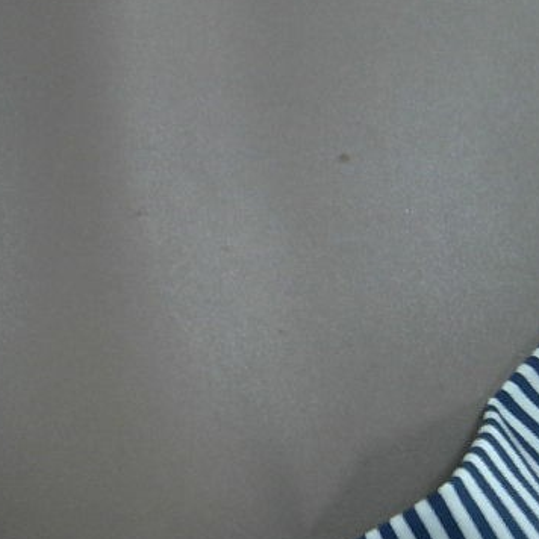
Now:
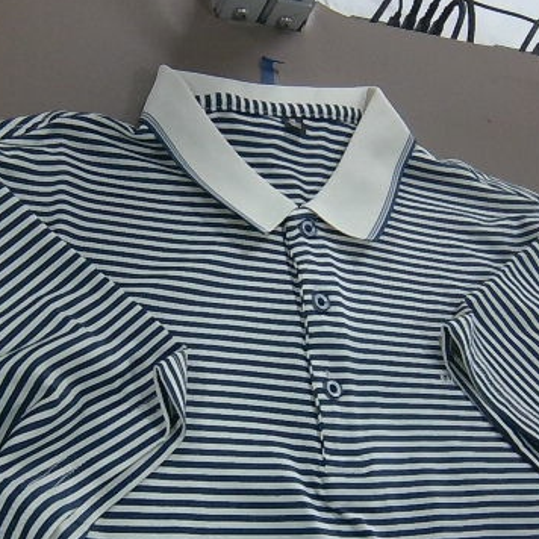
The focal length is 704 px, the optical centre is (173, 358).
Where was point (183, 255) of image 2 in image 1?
out of view
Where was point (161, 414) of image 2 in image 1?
out of view
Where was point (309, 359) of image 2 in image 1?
out of view
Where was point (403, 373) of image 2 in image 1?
out of view
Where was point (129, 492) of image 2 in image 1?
out of view
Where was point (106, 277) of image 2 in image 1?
out of view
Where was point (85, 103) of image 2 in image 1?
out of view
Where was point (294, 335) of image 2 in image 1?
out of view
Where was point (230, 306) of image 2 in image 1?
out of view
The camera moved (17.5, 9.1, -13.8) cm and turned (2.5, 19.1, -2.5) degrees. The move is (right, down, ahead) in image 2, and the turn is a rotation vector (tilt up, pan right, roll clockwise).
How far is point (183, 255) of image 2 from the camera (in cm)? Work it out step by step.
Match in image 1: out of view, so can't triangulate
Estimated depth ≈ 38.8 cm
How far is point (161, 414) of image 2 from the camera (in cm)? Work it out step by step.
Match in image 1: out of view, so can't triangulate
Estimated depth ≈ 34.2 cm
